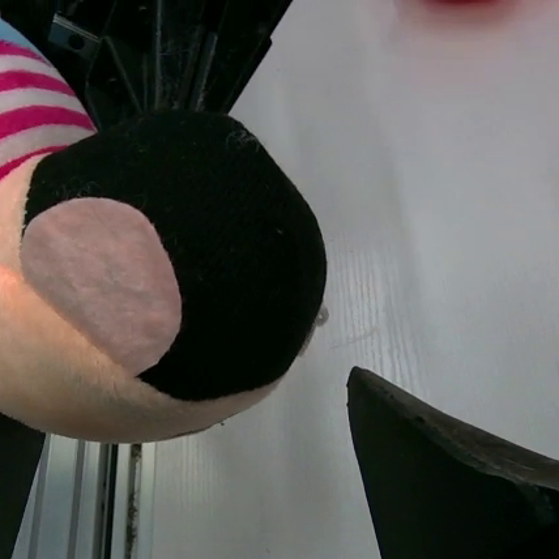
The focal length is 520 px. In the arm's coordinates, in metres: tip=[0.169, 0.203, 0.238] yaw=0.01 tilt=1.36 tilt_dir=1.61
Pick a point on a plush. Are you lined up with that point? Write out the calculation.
Plush: pixel (122, 277)
Going straight down, the gripper lands at: (197, 384)
Error right in the picture ~ 0.000 m
Error up in the picture ~ -0.003 m
Picture right, in the arm's axes = (cos(yaw), sin(yaw)) = (cos(0.01), sin(0.01)) = (1.000, 0.010)
Picture up, in the arm's axes = (-sin(yaw), cos(yaw)) = (-0.010, 1.000)
Move = error right * picture right + error up * picture up = 0.000 * (1.000, 0.010) + (-0.003) * (-0.010, 1.000) = (0.000, -0.003) m
Target = tip + move = (0.169, 0.203) + (0.000, -0.003) = (0.169, 0.200) m
Length of the move = sqrt(0.000**2 + (-0.003)**2) = 0.003 m
Lined up (within 0.02 m)? 0.003 < 0.02, so yes
